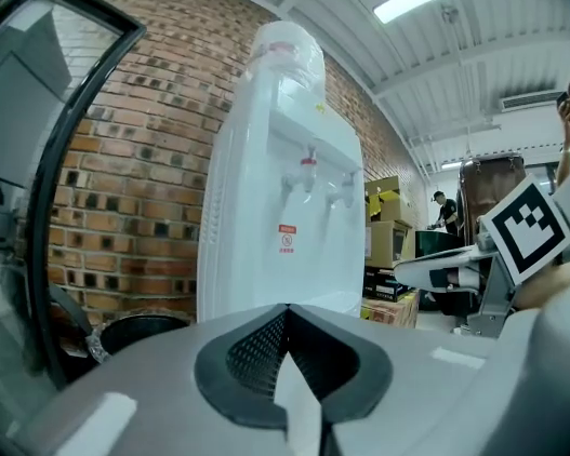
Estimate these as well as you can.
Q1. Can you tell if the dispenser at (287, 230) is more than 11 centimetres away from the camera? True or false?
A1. True.

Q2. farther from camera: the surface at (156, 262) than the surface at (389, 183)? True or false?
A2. False.

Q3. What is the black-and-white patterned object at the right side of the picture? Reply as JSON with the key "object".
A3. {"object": "square fiducial marker"}

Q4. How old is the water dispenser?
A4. Can't tell from the photo.

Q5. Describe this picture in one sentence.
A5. A wide-angle view past a dark gripper shows a white water dispenser against a brick wall, with boxes, a black-and-white square marker and a person in the background on the right.

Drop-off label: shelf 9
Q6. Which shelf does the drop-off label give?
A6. The label gives shelf 9.

